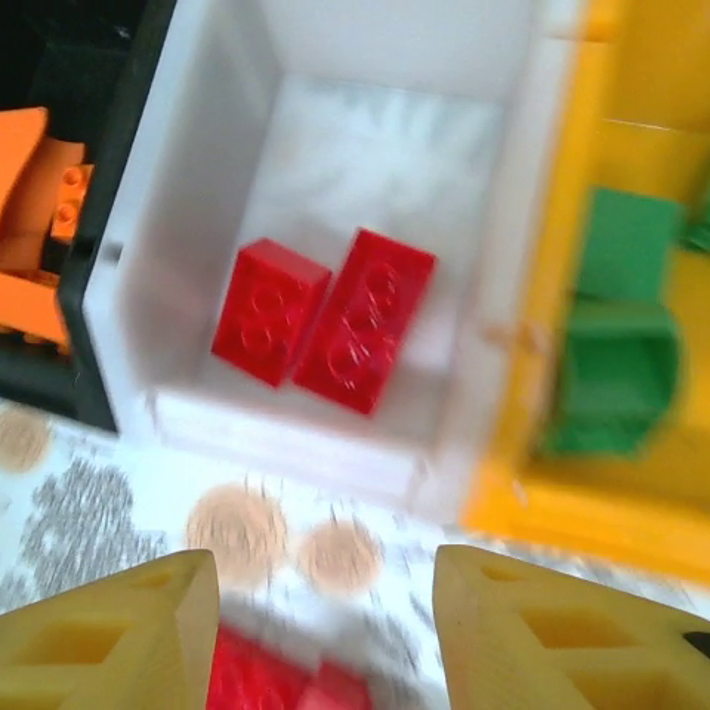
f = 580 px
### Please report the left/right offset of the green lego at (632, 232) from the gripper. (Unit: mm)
right by 103 mm

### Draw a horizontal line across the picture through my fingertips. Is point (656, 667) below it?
yes

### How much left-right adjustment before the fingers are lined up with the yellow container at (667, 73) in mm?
right by 118 mm

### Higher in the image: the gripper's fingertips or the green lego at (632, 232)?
the green lego at (632, 232)

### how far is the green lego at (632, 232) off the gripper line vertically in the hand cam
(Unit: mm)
up by 28 mm

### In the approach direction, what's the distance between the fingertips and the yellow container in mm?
144 mm

